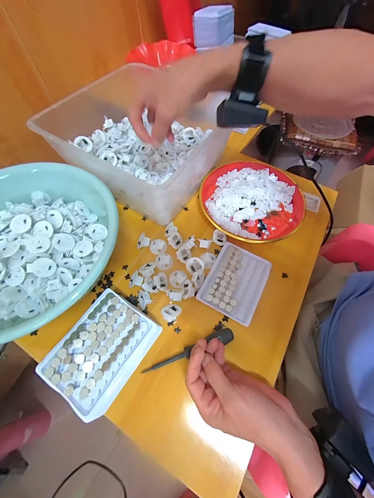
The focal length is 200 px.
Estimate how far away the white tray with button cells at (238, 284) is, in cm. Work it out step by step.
Edge pixels: (251, 253), (221, 313)
Real size across the line of sight ~ 12.1 cm
Apparent size = sqrt((251 - 221)**2 + (313 - 253)**2) = 67 px
Depth = focal length * real size / apparent size = 200 * 12.1 / 67 = 36.1 cm
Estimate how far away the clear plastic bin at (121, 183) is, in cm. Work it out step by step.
Edge pixels: (36, 113), (172, 219)
Real size across the line of sight ~ 37.5 cm
Apparent size = sqrt((172 - 36)**2 + (219 - 113)**2) = 172 px
Depth = focal length * real size / apparent size = 200 * 37.5 / 172 = 43.6 cm
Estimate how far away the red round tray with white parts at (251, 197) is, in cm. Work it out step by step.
Edge pixels: (200, 202), (305, 202)
Real size across the line of sight ~ 23.5 cm
Apparent size = 305 - 200 = 105 px
Depth = focal length * real size / apparent size = 200 * 23.5 / 105 = 44.8 cm
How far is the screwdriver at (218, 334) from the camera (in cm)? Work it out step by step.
Edge pixels: (141, 372), (233, 332)
Real size across the line of sight ~ 15.0 cm
Apparent size = sqrt((233 - 141)**2 + (372 - 332)**2) = 100 px
Depth = focal length * real size / apparent size = 200 * 15.0 / 100 = 30.0 cm
